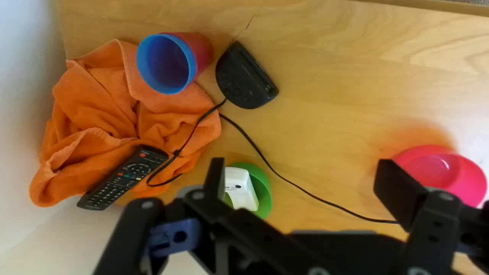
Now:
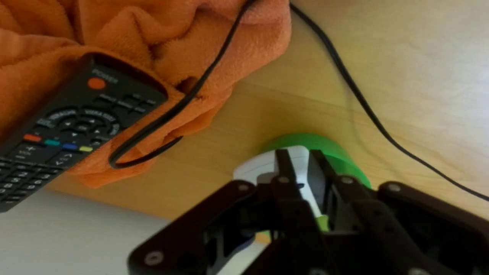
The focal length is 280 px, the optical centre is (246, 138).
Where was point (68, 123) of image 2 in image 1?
[132, 168]
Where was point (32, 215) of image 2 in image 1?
[111, 218]
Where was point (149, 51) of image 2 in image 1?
[163, 139]
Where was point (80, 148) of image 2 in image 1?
[136, 178]
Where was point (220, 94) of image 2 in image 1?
[192, 155]
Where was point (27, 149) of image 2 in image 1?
[118, 178]
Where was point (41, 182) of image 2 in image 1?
[120, 194]
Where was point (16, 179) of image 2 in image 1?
[111, 192]
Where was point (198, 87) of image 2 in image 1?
[178, 153]
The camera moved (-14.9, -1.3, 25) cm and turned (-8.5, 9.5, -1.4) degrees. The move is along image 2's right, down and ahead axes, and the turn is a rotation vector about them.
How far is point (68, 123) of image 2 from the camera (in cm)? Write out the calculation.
Match in image 1: (132, 168)
Lens distortion: small
Without the rotation = (132, 168) rotated by (8.5, -9.5, 1.4) degrees = (74, 123)
Parallax in x = 74 - 68 = 6 px, too small to triangulate
Depth by eye ≈ 16.3 cm
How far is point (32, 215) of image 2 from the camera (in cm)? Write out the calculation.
Match in image 1: (111, 218)
Lens distortion: small
Without the rotation = (111, 218) rotated by (8.5, -9.5, 1.4) degrees = (52, 176)
Parallax in y = 176 - 215 = -39 px
Pixels from centre = 176 - 138 = 38 px
Depth = (focal length × move down - pixels from centre × move ahead) / parallax = (280 × (-1.3) - 38 × 25) / (-39) = (-364 - 950) / (-39) = -1314 / (-39) = 33.7 cm
